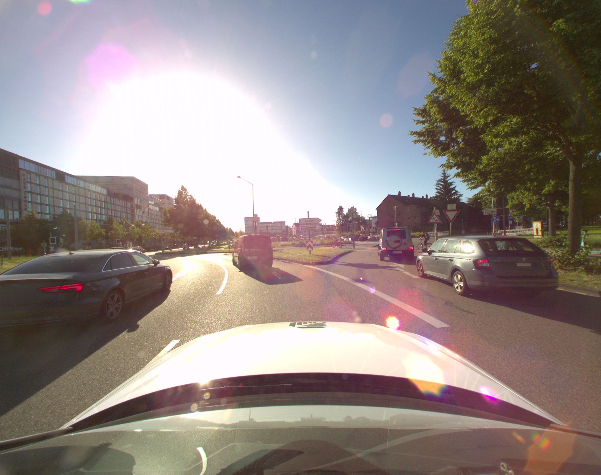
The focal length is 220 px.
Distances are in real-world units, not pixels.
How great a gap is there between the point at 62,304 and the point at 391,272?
354 inches

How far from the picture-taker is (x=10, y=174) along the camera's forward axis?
6166 centimetres

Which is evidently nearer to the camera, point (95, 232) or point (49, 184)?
point (95, 232)

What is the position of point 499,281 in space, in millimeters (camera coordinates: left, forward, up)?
(-4017, 4645, -925)

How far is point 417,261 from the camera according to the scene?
8.16 m

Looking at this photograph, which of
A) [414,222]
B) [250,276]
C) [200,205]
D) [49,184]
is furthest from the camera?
[49,184]

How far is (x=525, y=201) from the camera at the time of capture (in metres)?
15.5

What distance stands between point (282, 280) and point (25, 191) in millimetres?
100407

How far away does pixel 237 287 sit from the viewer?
707 centimetres

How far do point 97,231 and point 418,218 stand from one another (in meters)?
87.9

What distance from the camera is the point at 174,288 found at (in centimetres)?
719

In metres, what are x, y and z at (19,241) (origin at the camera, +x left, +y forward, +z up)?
(65.99, 52.06, -1.30)

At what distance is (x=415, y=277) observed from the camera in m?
7.64

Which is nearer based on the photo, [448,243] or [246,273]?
[448,243]

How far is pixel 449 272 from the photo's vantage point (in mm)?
6059

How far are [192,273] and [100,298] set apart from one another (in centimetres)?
641

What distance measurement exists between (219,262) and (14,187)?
90.8 m

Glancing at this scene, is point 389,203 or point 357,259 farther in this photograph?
point 389,203

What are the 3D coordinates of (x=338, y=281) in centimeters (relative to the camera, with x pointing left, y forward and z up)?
(-111, 741, -148)

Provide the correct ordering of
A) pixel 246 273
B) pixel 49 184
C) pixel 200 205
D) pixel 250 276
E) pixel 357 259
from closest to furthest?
pixel 250 276 → pixel 246 273 → pixel 357 259 → pixel 200 205 → pixel 49 184

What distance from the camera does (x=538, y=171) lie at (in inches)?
367

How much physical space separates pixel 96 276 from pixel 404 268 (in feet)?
32.5

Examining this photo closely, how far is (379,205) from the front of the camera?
71702mm
